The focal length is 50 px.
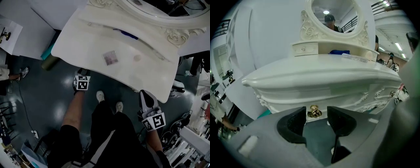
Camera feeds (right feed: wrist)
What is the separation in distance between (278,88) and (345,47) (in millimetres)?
480

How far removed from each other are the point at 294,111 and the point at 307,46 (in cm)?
33.5

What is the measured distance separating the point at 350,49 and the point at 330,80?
46.1cm

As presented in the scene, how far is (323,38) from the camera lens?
322 millimetres

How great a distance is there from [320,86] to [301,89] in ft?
0.099

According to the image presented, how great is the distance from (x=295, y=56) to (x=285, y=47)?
219 millimetres

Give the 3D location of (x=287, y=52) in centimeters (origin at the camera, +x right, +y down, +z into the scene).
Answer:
(-27.9, -29.3, 40.3)

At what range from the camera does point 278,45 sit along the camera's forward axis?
359mm

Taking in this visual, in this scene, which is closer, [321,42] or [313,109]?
[313,109]

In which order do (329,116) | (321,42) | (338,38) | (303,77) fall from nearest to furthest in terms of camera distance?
(303,77), (329,116), (321,42), (338,38)

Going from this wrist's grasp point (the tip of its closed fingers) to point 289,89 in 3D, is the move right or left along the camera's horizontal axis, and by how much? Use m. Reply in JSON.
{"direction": "left", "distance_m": 0.051}

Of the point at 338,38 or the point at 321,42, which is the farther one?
the point at 338,38

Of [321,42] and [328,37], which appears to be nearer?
[321,42]

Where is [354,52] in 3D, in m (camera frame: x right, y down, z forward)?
(0.335, -0.267, 0.327)

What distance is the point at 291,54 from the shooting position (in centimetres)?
41.5

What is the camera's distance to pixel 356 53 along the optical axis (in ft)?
1.077

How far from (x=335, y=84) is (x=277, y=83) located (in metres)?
0.086

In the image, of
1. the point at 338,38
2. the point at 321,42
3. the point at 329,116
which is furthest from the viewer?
the point at 338,38

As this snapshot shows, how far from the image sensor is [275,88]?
6.1 centimetres

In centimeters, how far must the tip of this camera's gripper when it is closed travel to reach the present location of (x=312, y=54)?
29.9

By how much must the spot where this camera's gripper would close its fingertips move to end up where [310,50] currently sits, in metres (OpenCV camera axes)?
(-0.039, -0.260, 0.172)

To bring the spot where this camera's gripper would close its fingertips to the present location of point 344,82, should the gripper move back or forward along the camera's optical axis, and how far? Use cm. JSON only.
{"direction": "back", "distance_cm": 3.2}

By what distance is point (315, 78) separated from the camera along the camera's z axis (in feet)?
0.188

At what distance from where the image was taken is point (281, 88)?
66 mm

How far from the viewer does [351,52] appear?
13.28 inches

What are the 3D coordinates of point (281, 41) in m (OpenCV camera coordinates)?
(-0.331, -0.392, 0.337)

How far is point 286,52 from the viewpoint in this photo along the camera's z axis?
39.9 centimetres
